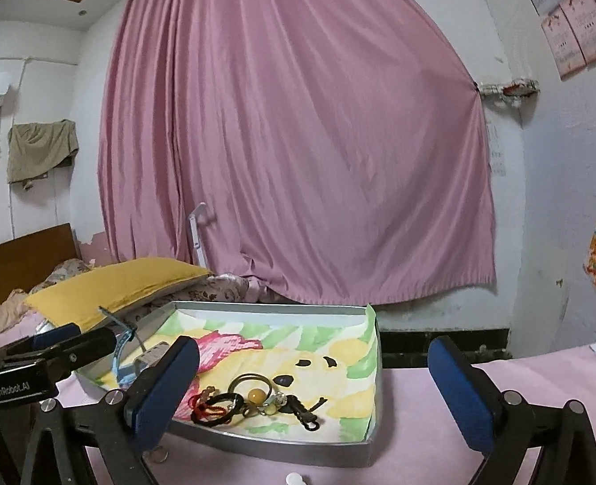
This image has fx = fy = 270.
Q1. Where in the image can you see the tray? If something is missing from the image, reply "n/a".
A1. <292, 450>

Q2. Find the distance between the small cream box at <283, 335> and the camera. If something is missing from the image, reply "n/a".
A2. n/a

